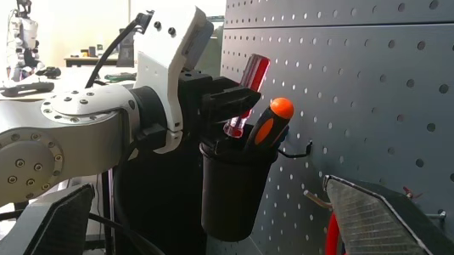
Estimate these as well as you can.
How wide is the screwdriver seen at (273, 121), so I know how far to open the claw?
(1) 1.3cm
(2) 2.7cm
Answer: 2
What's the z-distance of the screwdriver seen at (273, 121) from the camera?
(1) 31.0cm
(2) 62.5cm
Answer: 1
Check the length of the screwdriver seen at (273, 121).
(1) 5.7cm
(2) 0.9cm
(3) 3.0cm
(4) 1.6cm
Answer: 1
